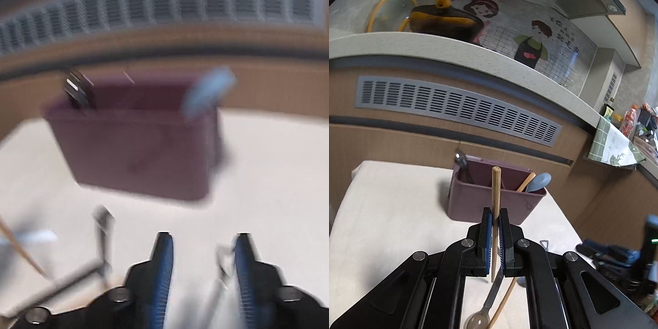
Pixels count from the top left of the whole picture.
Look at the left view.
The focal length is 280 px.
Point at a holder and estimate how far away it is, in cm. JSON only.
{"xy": [140, 147], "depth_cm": 25.0}
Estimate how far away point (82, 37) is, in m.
0.378
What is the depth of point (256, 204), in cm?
27.7
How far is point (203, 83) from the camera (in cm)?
23.7
